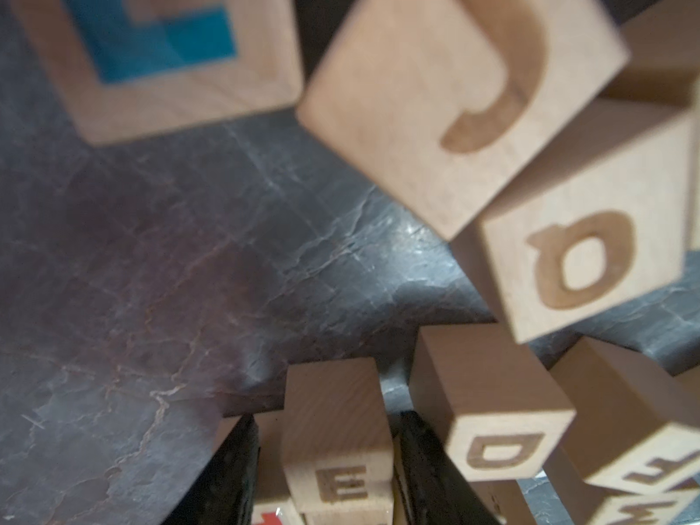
In this image, the depth of the spot at [52, 237] is roughly 6.9 cm.
In this photo, of the spot at [262, 306] and the spot at [657, 326], the one closer to the camera is the spot at [262, 306].
Relative to the camera, the spot at [604, 490] sits at a depth of 10.4 cm.
Looking through the camera, the spot at [110, 249] is about 7.3 cm away.
